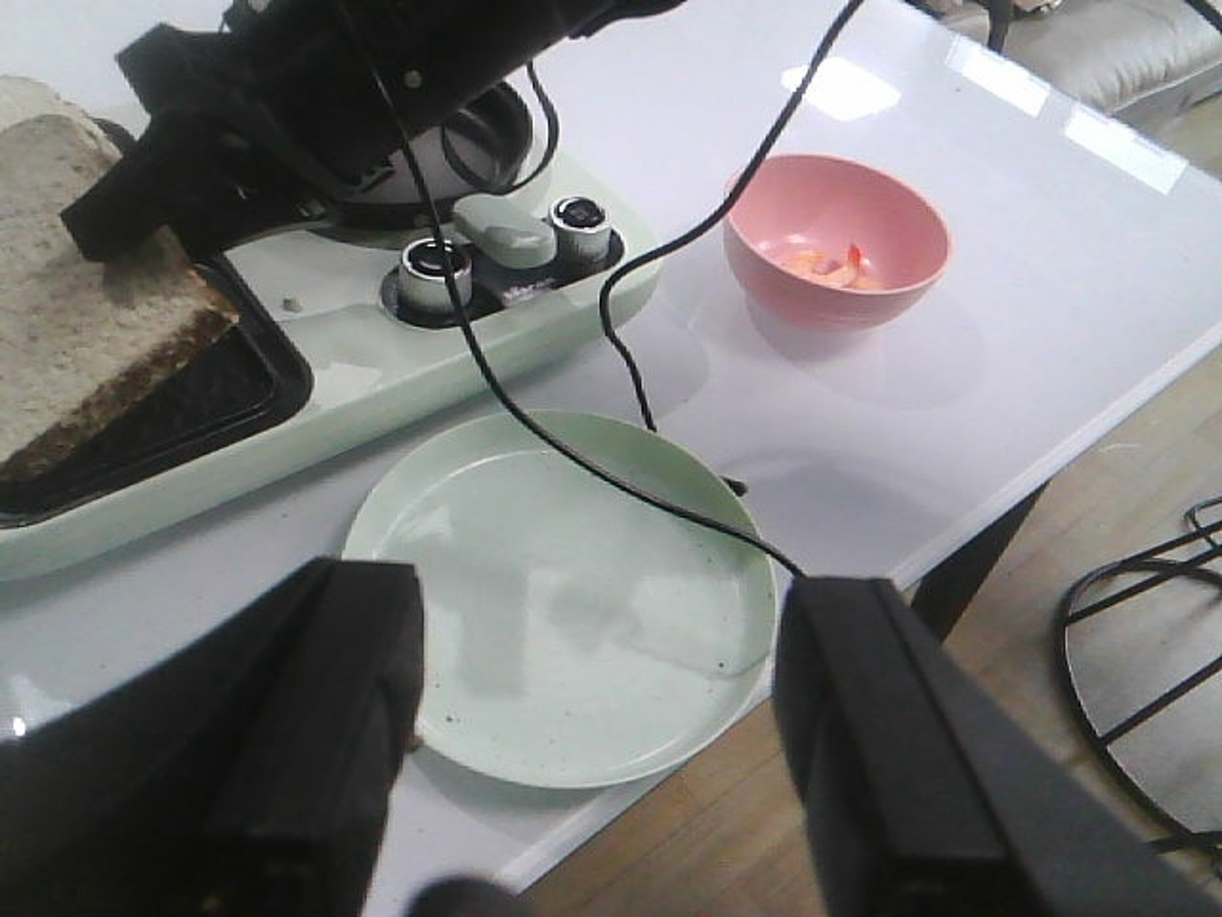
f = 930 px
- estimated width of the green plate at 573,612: 178 millimetres
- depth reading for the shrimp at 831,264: 588 millimetres
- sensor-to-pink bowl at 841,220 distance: 600 millimetres
